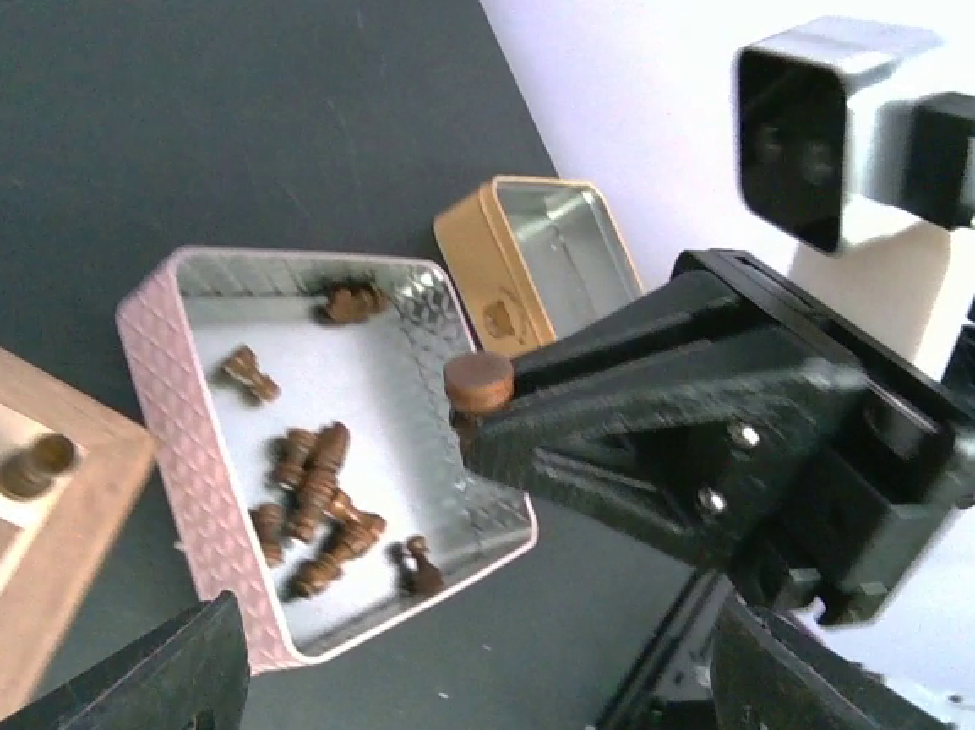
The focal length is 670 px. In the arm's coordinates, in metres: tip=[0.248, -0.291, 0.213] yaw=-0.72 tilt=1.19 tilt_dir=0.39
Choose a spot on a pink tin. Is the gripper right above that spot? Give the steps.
Pink tin: at (156, 364)
Spot straight below the gripper: (18, 719)
Error right in the image ≈ 0.001 m
Error up in the image ≈ 0.130 m
Image right, in the arm's axes = (cos(yaw), sin(yaw)) = (cos(-0.72), sin(-0.72)) = (0.752, -0.659)
Image up, in the arm's axes = (-sin(yaw), cos(yaw)) = (0.659, 0.752)
Move = error right × image right + error up × image up = 0.001 × (0.752, -0.659) + 0.130 × (0.659, 0.752) = (0.086, 0.097) m
Goal = tip + move = (0.248, -0.291) + (0.086, 0.097) = (0.334, -0.194) m
Distance to move = √(0.086² + 0.097²) = 0.130 m
Lined up (within 0.02 m)? 0.130 ≥ 0.02, so no
